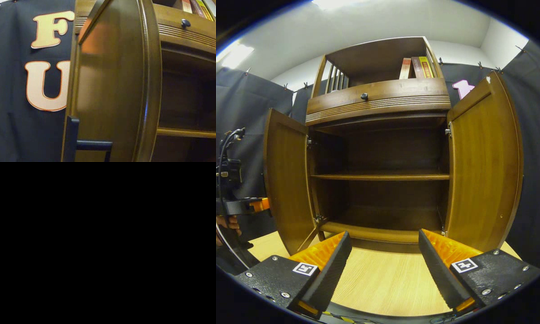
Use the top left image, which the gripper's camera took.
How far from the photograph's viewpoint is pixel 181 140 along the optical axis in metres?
0.72

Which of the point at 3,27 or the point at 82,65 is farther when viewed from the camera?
the point at 3,27

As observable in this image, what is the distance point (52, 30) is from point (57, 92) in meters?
0.45

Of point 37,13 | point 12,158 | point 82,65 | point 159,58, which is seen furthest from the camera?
point 37,13

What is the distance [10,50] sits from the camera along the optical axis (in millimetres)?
901

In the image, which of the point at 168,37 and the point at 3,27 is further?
the point at 3,27

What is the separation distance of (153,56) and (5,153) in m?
1.07

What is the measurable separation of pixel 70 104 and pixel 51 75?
56.0cm

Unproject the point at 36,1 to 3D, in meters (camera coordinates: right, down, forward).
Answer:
(-0.455, -0.707, 0.997)

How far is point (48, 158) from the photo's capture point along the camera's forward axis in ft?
2.69

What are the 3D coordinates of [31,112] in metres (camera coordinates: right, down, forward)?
(-0.449, 0.205, 0.850)

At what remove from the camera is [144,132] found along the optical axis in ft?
0.36

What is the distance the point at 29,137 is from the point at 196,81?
3.339ft

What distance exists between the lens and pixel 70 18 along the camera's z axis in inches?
36.75

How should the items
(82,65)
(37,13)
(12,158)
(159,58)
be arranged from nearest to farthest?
1. (159,58)
2. (82,65)
3. (12,158)
4. (37,13)

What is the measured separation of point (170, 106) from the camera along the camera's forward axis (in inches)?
28.14

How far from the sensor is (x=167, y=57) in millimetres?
482

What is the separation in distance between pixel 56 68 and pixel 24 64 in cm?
22.4

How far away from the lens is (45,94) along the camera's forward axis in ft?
2.75

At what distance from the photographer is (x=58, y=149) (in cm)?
81.9

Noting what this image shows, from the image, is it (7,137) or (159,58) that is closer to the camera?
(159,58)

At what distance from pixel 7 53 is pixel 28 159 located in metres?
0.81

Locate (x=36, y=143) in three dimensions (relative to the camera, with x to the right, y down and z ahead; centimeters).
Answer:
(-42.3, 42.2, 83.3)
